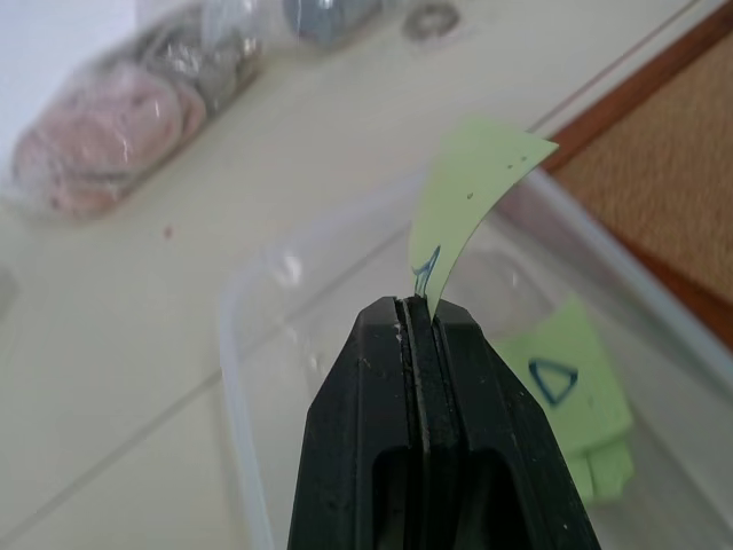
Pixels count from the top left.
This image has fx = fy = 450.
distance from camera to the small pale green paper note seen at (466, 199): 92 millimeters
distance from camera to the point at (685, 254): 194 millimeters
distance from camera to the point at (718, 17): 264 millimeters
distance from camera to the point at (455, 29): 370 millimeters
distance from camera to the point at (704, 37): 259 millimeters
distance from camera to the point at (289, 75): 417 millimeters
